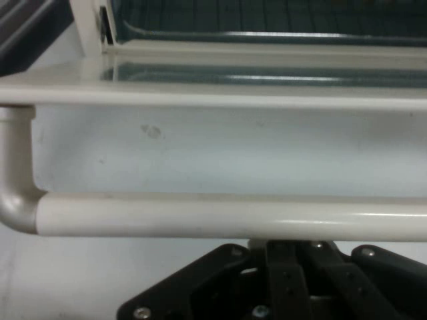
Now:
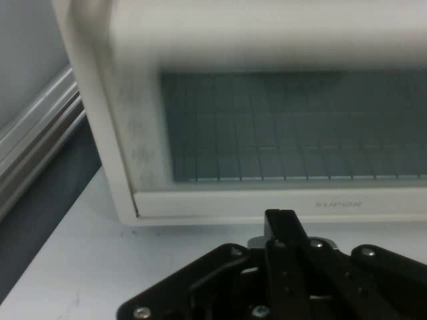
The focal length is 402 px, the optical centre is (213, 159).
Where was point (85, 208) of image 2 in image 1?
[51, 60]
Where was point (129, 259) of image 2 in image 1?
[95, 106]
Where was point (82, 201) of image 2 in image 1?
[48, 53]
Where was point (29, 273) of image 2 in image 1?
out of view
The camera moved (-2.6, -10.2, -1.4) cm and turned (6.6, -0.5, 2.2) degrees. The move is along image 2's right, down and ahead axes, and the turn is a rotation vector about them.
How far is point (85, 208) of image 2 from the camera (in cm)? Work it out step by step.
Same point in image 1: (51, 60)
Lens distortion: small
Without the rotation = (51, 60) rotated by (-6.6, 0.5, -2.2) degrees = (56, 114)
Disparity in y = 114 - 208 = -94 px
Pixels from centre = 114 - 159 = -45 px
Depth = (focal length × move down - pixels from centre × move ahead) / disparity = (402 × (-10.2) - (-45) × (-1.4)) / (-94) = (-4100.4 - 63) / (-94) = -4163.4 / (-94) = 44.3 cm
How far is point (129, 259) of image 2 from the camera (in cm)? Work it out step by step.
Same point in image 1: (95, 106)
Lens distortion: small
Without the rotation = (95, 106) rotated by (-6.6, 0.5, -2.2) degrees = (99, 157)
Disparity in y = 157 - 259 = -102 px
Pixels from centre = 157 - 159 = -2 px
Depth = (focal length × move down - pixels from centre × move ahead) / disparity = (402 × (-10.2) - (-2) × (-1.4)) / (-102) = (-4100.4 - 2.8) / (-102) = -4103.2 / (-102) = 40.2 cm
